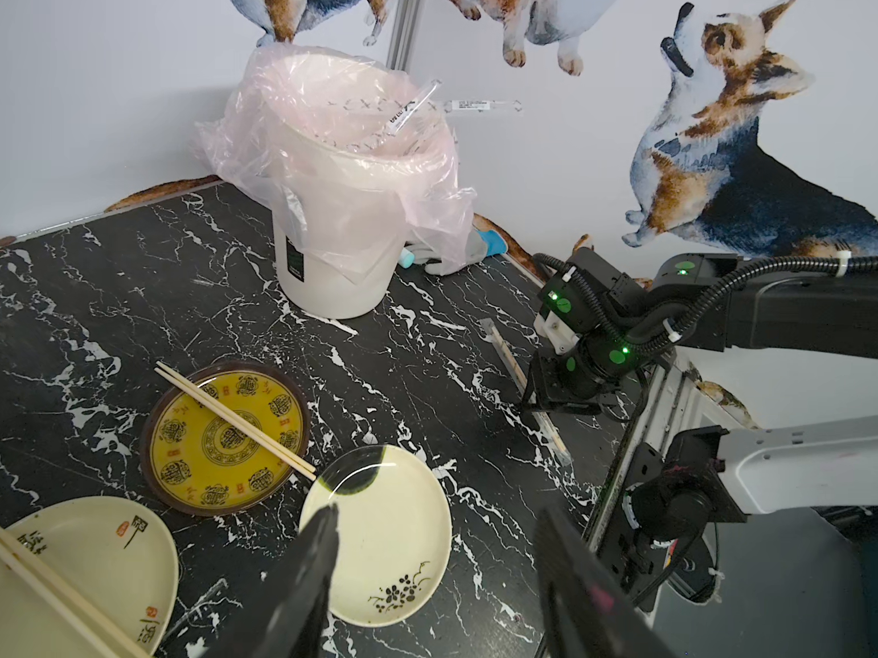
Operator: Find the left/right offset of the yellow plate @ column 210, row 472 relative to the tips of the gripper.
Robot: Left by 21.8 cm
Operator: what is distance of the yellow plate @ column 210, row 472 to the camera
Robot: Roughly 36.4 cm
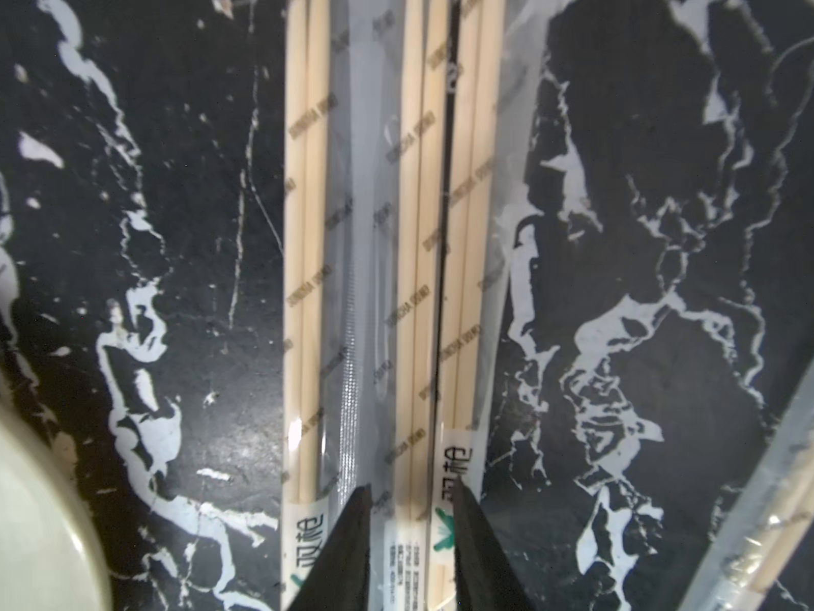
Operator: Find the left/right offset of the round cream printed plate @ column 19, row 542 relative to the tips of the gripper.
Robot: Left by 11.7 cm
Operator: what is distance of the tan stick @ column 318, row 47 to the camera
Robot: Roughly 7.7 cm
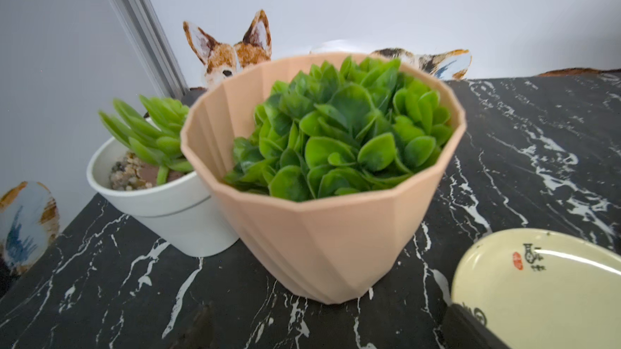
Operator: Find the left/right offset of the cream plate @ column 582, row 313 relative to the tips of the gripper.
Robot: Right by 15.8 cm
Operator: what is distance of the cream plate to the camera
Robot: Roughly 14.9 cm
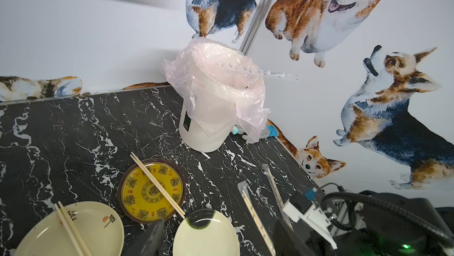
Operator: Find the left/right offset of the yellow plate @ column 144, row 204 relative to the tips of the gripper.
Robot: Left by 16.8 cm
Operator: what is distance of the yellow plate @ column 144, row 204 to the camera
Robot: Roughly 37.2 cm
